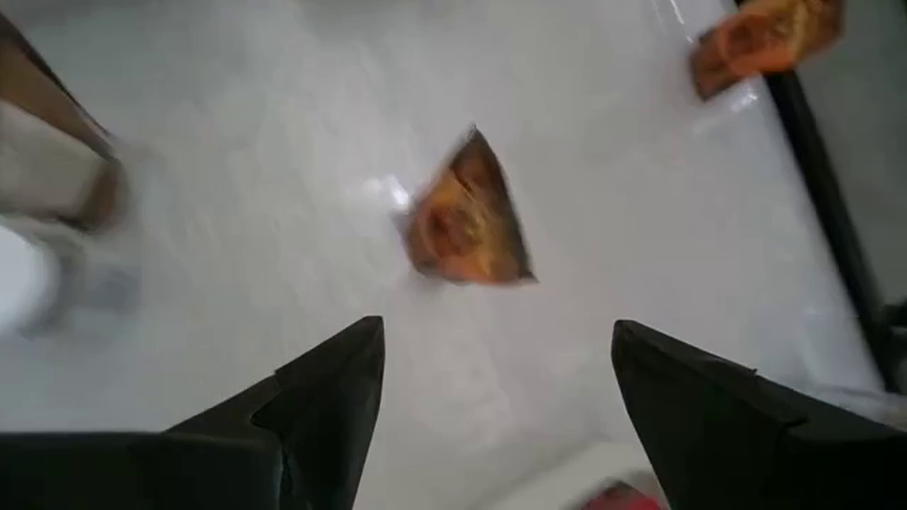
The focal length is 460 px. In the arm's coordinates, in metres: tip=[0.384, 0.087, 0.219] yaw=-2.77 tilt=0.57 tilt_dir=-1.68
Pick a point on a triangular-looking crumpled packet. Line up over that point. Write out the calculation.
Triangular-looking crumpled packet: at (468, 220)
Going straight down, the gripper lands at: (382, 326)
Offset right in the picture ≈ 0.035 m
Offset up in the picture ≈ 0.059 m
Picture right, in the arm's axes = (cos(yaw), sin(yaw)) = (cos(-2.77), sin(-2.77)) = (-0.932, -0.363)
Picture up, in the arm's axes = (-sin(yaw), cos(yaw)) = (0.363, -0.932)
Move = offset right × picture right + offset up × picture up = 0.035 × (-0.932, -0.363) + 0.059 × (0.363, -0.932) = (-0.011, -0.068) m
Target = tip + move = (0.384, 0.087) + (-0.011, -0.068) = (0.373, 0.019) m
Distance to move = √((-0.011)² + (-0.068)²) = 0.069 m
Lined up before moving (within 0.02 m)? 0.069 ≥ 0.02, so no
